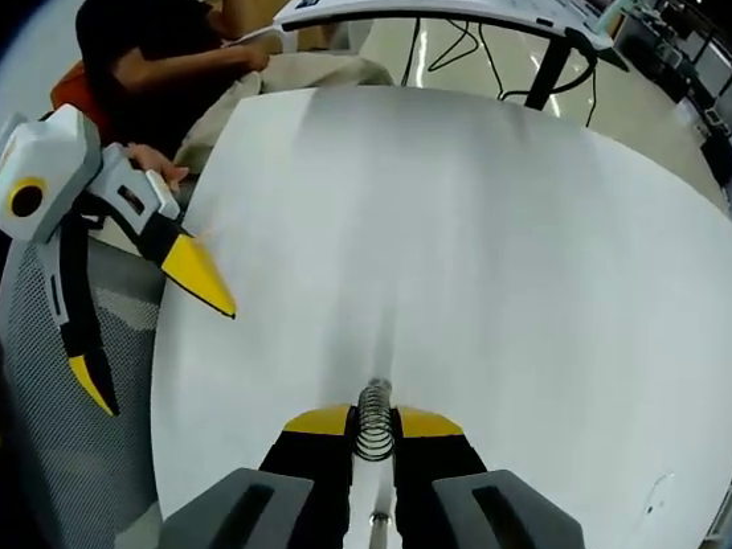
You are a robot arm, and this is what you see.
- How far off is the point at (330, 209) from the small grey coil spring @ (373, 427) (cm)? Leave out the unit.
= 17.6
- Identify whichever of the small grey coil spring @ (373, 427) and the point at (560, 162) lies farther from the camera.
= point at (560, 162)
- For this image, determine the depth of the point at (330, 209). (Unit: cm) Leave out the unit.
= 23.0
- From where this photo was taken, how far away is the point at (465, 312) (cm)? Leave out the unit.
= 19.7
